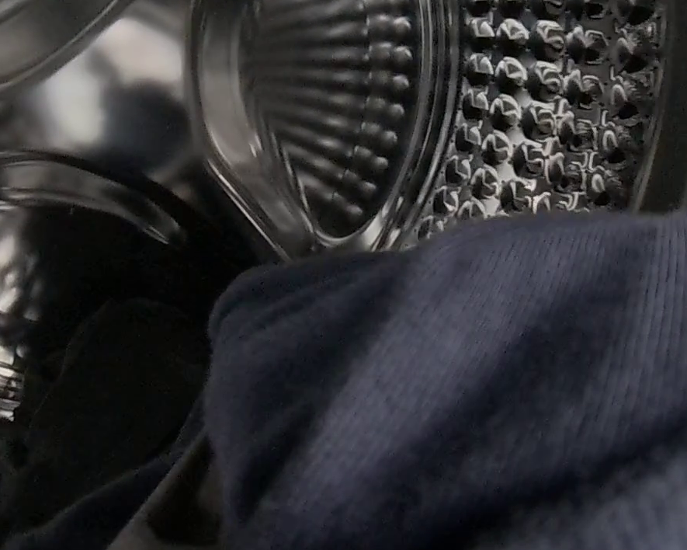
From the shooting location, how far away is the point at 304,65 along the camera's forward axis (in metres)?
0.25

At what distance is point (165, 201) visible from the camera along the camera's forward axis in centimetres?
21.7

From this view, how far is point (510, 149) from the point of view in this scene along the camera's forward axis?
0.28m

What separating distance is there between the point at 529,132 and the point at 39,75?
0.30m

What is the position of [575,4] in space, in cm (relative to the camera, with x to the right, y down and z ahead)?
(14.7, -15.1, 19.1)

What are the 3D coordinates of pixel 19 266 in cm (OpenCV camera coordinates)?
(-21.1, 0.4, 21.5)

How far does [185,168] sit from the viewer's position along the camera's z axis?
0.21 m

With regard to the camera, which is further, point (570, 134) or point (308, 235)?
point (308, 235)

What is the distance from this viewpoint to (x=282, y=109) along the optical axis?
0.814ft

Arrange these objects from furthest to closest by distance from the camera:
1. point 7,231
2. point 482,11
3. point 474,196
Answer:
point 474,196
point 482,11
point 7,231

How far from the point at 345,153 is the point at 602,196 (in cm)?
18.8

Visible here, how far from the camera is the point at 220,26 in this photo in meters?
0.18

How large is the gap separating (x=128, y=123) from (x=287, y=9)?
0.13 metres

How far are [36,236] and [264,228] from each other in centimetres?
15.2

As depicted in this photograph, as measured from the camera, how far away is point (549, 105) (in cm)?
24.1

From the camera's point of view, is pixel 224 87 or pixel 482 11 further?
pixel 482 11

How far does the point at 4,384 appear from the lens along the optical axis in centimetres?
25.1
